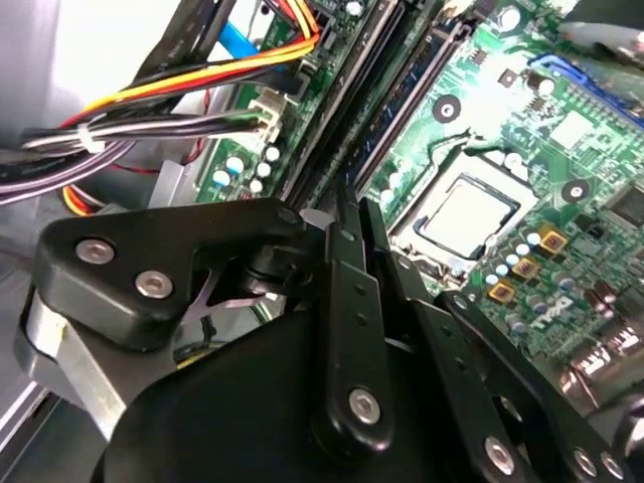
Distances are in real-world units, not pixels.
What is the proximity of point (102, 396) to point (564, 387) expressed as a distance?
0.849 ft

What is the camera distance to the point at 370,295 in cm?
9.3

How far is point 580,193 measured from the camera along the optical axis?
18.7 centimetres

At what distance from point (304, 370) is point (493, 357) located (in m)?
0.058

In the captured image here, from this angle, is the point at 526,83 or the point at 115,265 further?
the point at 526,83

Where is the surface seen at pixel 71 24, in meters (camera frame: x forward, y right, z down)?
(0.179, -0.113, -0.097)

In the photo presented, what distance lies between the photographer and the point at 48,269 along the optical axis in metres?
0.067

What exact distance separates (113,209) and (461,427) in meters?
0.179

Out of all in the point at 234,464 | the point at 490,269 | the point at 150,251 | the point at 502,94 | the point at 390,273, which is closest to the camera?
the point at 234,464

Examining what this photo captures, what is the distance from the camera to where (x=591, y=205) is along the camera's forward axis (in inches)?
7.51

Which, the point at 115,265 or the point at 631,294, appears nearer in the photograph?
the point at 115,265

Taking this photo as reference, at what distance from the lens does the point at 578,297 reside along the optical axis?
22.0 centimetres

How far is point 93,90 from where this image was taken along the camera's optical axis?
0.193 meters

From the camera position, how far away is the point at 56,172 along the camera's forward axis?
0.437 feet

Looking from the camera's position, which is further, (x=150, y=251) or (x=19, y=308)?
(x=19, y=308)

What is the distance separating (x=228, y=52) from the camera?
13.2 centimetres

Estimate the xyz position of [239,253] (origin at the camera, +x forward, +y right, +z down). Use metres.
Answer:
(0.100, -0.020, 0.004)

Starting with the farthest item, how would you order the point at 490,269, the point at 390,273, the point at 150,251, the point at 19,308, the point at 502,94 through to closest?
the point at 490,269 > the point at 502,94 > the point at 19,308 > the point at 390,273 > the point at 150,251

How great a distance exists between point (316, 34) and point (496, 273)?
147 mm

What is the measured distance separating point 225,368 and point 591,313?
0.235 metres

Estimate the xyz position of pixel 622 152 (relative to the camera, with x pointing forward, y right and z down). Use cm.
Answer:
(17.6, 13.5, -3.8)

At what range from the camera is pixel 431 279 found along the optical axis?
21.6 centimetres

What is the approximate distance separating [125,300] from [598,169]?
0.201m
